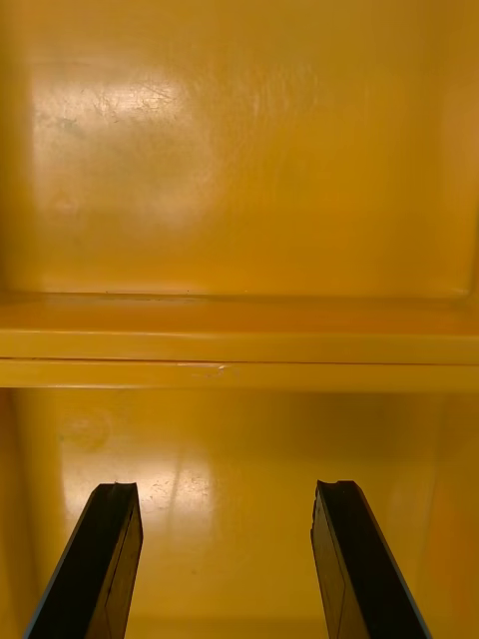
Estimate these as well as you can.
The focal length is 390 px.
[request] How much distance separates the camera from the surface at (x=77, y=154)?
A: 35.9 inches
B: 9.2 inches
C: 18.1 inches
D: 4.6 inches
[reply] B
[request] Say how much deeper the surface at (x=245, y=444) sits than the surface at (x=282, y=187).
A: 1.6 inches
B: 3.2 inches
[reply] A
[request] In this photo, does the surface at (x=228, y=176) lie less than 20 inches from the point the shot was taken from?
A: Yes
B: No
[reply] A
[request] Which one is more distant from the lens: the surface at (x=415, y=24) or the surface at (x=349, y=413)?
A: the surface at (x=415, y=24)
B: the surface at (x=349, y=413)
[reply] B
